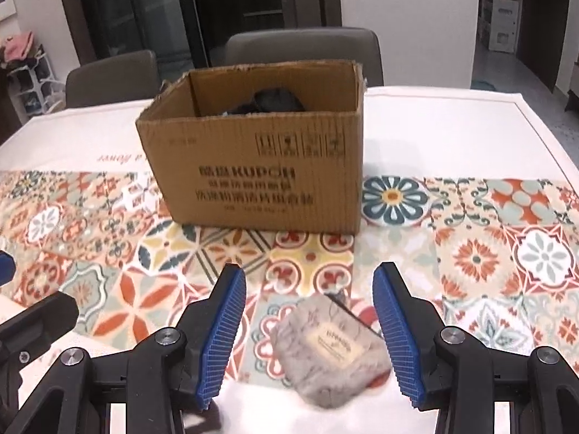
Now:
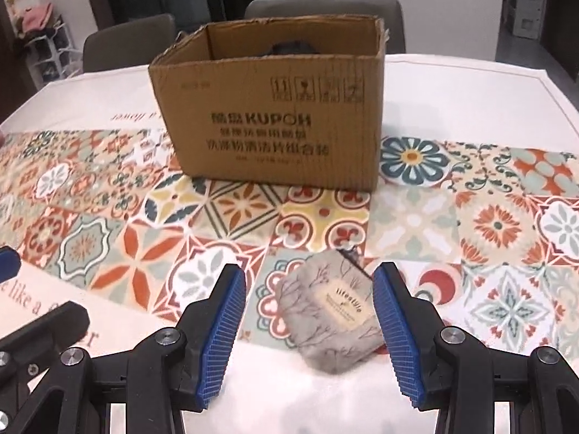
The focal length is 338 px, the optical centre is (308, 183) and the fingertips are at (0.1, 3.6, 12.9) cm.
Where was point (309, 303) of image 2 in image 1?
[302, 346]
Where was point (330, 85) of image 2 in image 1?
[312, 140]
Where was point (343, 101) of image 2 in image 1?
[325, 155]
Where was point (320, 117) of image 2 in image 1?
[304, 170]
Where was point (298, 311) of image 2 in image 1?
[293, 354]
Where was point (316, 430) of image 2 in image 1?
out of view
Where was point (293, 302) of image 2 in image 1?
[287, 346]
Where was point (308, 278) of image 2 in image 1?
[299, 322]
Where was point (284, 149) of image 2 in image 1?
[270, 199]
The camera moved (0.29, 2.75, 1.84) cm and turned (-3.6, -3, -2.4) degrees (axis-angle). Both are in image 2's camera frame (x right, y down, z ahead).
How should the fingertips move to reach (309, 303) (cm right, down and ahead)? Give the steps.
Same point in image 1: (302, 346)
Lens distortion: too large to triangulate
Depth by eye ≈ 25.0 cm
Right of the camera ≈ 0.0 cm
Down from the camera ≈ 9.3 cm
Offset = (right, down, depth) - fingertips = (0.0, 9.3, 25.0) - (0.1, 3.6, 12.9) = (-0.1, 5.7, 12.1) cm
If I closed now, would that point be between the fingertips? no
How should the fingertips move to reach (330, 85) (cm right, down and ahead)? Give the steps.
Same point in image 1: (312, 140)
Lens distortion: too large to triangulate
Depth by eye ≈ 27.7 cm
Right of the camera ≈ 1.8 cm
Down from the camera ≈ -8.3 cm
Offset = (right, down, depth) - fingertips = (1.8, -8.3, 27.7) - (0.1, 3.6, 12.9) = (1.7, -11.9, 14.8) cm
If I closed now, would that point be between the fingertips? no
